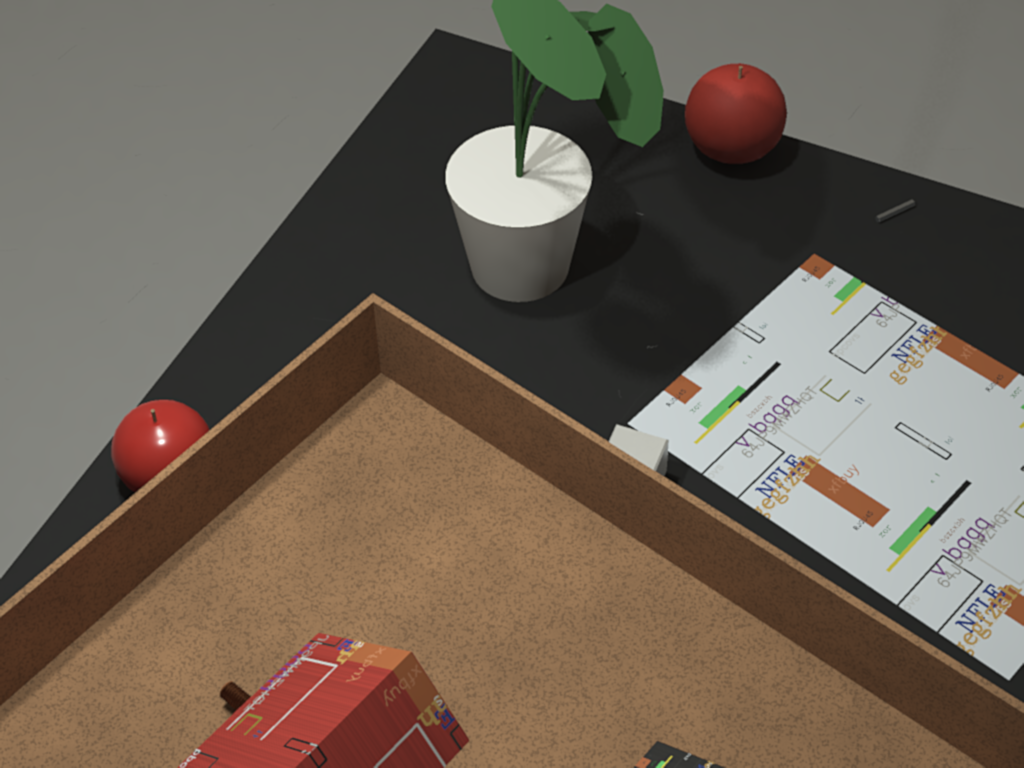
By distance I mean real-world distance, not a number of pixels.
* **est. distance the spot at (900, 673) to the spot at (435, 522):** 0.31 metres.
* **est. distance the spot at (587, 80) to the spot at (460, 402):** 0.24 metres.
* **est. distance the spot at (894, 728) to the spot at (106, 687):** 0.47 metres.
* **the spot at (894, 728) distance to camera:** 1.08 metres.
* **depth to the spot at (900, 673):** 1.06 metres.
